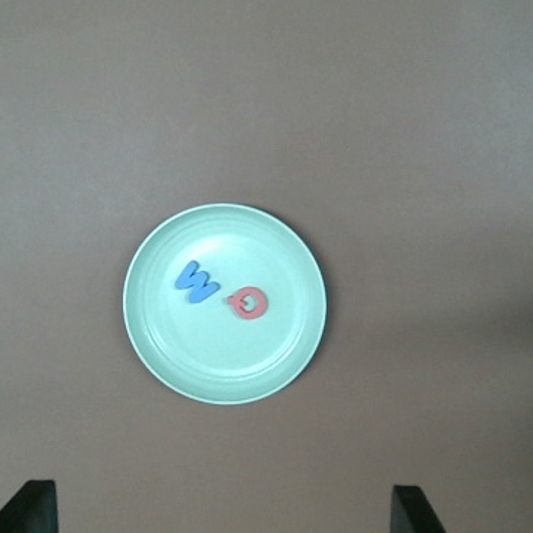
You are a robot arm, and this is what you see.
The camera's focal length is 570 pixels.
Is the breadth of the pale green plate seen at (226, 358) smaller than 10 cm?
No
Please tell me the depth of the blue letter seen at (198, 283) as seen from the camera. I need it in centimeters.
~57.2 cm
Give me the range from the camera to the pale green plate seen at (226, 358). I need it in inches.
~23.0 in
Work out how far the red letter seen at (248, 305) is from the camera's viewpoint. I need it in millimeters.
~574 mm
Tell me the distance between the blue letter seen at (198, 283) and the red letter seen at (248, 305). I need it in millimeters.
~55 mm
